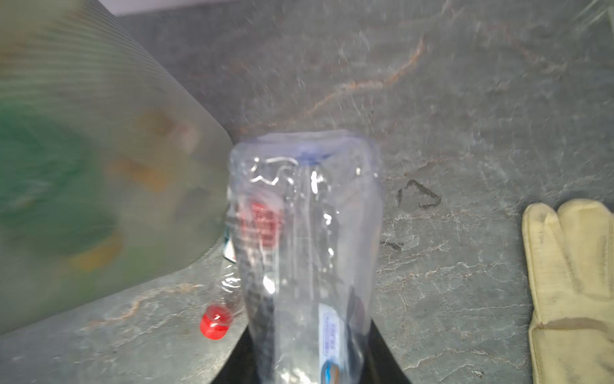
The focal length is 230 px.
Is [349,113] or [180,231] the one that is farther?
[349,113]

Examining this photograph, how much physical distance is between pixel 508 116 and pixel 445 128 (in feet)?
0.24

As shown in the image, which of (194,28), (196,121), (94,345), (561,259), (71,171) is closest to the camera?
(71,171)

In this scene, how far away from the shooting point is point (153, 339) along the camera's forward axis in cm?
30.0

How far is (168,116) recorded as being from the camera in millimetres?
164

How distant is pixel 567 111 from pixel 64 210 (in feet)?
1.51

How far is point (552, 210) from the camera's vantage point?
23.5 cm

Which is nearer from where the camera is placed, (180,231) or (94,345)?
(180,231)

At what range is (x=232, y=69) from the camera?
33.5cm

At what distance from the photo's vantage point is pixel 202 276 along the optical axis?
301 millimetres

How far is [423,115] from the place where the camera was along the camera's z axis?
0.927 ft

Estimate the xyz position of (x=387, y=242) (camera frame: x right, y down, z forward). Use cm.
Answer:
(9.6, 5.5, 27.0)

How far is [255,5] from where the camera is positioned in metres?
0.34

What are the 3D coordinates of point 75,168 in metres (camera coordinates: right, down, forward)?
(-0.112, -0.011, 0.110)

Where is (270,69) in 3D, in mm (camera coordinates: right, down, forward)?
(-53, -168, 325)

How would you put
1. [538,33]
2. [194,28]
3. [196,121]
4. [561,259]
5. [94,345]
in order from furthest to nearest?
[194,28], [94,345], [538,33], [561,259], [196,121]

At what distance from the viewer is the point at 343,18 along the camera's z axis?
318mm

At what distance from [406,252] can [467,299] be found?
2.98 inches

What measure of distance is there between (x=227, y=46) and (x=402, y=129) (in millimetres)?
285

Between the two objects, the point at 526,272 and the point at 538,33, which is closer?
the point at 526,272

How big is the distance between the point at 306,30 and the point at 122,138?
0.29m

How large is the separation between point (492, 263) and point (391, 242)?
0.353 ft

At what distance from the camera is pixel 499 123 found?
268 mm
